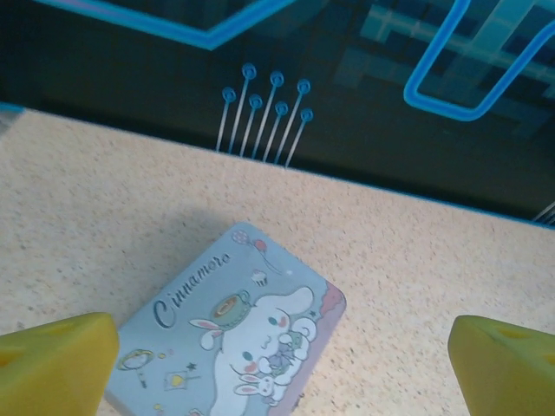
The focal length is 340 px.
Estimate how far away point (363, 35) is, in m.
0.400
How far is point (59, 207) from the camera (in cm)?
36.6
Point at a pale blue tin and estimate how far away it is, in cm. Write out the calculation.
Location: (227, 333)
Opposite edges: (155, 296), (296, 401)
Size in pixels = sqrt((296 - 155)**2 + (401 - 296)**2) = 176 px
Actual size ~ 12.9 cm
Depth = focal length * actual size / size in pixels = 340 * 12.9 / 176 = 24.9 cm
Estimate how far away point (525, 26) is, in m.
0.394
